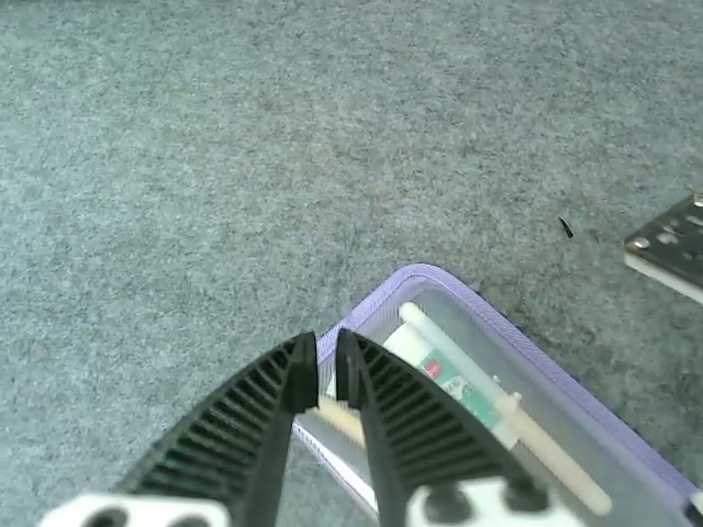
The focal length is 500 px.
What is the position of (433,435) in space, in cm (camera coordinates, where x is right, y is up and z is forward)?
(1.7, -3.2, 9.2)

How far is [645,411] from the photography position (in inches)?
10.59

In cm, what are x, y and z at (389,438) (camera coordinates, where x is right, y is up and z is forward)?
(0.9, -3.3, 9.2)

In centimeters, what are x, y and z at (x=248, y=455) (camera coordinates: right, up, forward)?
(-1.7, -3.5, 9.0)

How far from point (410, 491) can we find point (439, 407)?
24 mm

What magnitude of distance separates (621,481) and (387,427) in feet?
0.687

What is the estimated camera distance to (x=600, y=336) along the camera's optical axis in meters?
0.279

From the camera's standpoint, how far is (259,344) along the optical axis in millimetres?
288

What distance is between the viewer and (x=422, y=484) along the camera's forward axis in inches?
3.16

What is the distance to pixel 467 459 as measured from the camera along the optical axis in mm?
85

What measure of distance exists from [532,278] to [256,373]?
0.704ft

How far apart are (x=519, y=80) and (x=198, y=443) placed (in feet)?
1.136

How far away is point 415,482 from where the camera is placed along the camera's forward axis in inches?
3.19

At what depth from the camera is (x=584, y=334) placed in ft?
0.918

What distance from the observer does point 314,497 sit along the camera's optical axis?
253 mm

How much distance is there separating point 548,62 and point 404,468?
353 millimetres

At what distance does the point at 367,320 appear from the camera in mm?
261
